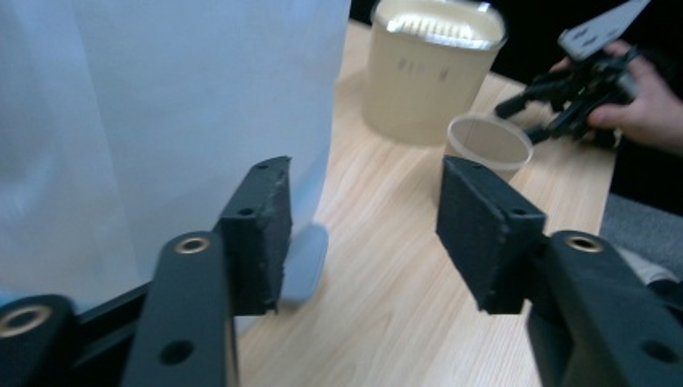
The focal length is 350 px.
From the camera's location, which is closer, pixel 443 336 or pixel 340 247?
pixel 443 336

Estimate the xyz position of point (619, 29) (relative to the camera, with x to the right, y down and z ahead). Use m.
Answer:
(0.295, -0.174, 0.369)

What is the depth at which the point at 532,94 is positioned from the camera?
1.519ft

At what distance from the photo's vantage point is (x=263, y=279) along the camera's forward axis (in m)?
0.082

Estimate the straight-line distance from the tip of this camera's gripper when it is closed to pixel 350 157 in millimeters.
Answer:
293

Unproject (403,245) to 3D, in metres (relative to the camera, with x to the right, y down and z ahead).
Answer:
(0.056, 0.047, 0.319)

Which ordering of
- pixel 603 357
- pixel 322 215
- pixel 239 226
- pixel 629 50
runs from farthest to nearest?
pixel 629 50 > pixel 322 215 > pixel 239 226 > pixel 603 357

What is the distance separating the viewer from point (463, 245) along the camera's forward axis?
97 millimetres

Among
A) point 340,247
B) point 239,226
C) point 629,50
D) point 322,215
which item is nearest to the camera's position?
point 239,226

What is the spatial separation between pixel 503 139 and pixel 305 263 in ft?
0.729

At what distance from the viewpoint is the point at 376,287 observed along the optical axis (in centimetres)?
28.6

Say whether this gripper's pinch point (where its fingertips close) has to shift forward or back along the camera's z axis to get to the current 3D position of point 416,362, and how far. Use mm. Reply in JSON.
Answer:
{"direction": "forward", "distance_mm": 141}

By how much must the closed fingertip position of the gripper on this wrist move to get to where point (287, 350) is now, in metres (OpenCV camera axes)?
(-0.043, 0.114, 0.136)

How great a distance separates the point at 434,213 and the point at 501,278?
276 mm

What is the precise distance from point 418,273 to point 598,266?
243 mm

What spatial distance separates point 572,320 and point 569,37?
0.441 meters

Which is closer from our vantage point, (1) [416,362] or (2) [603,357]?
(2) [603,357]

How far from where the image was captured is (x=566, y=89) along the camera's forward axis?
43.3 cm

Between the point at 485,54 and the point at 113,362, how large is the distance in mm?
372

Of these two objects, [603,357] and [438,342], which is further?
[438,342]

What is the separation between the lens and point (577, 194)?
39.9 cm

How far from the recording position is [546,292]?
0.073 meters

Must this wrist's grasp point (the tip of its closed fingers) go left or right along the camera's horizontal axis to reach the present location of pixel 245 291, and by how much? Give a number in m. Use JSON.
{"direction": "left", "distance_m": 0.028}

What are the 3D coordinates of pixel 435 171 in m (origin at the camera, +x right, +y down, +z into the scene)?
(0.107, -0.025, 0.399)

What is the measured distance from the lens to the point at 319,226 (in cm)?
28.3

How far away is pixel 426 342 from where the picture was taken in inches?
10.21

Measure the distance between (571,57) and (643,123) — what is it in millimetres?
107
